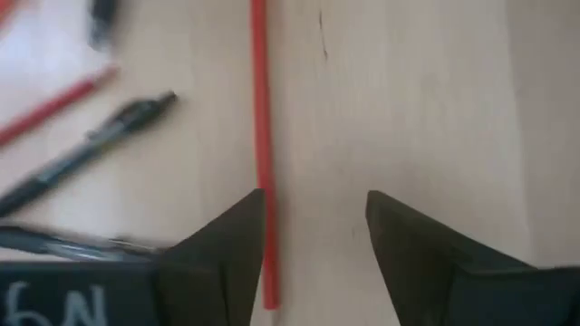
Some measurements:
Move the jaws to point at the red pencil at <24, 122>: how far each way, in cm? A rough figure will do. Leave out the unit. Positive means right and up.
Answer:
-16, +2
Tell me whether the jaws would still fall short of the red pencil at <24, 122> once pushed 10 cm along their axis.
Answer:
No
